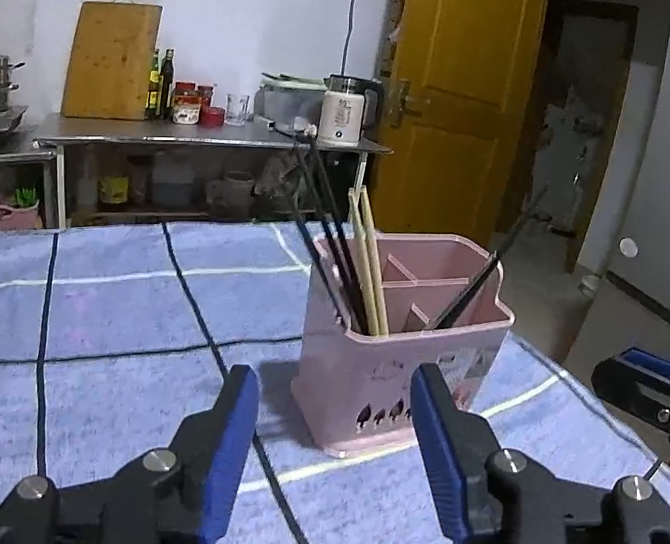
**Question:** How far away from the viewer does the surface at (515, 253) sit?
**Answer:** 3.021 m.

**Question:** Give me the depth of the surface at (512, 90).
**Answer:** 1.824 m.

**Question:** What's the depth of the surface at (613, 297) in this frame?
**Answer:** 1.071 m.

**Question:** Say the depth of the surface at (553, 497).
**Answer:** 0.065 m.

**Question:** Hey, which is nearer the camera, the surface at (474, 302) or the surface at (106, 116)?
**Answer:** The surface at (474, 302).

**Question:** Is the separation between the surface at (325, 466) and the camera under 0.59 m?
**Answer:** Yep.

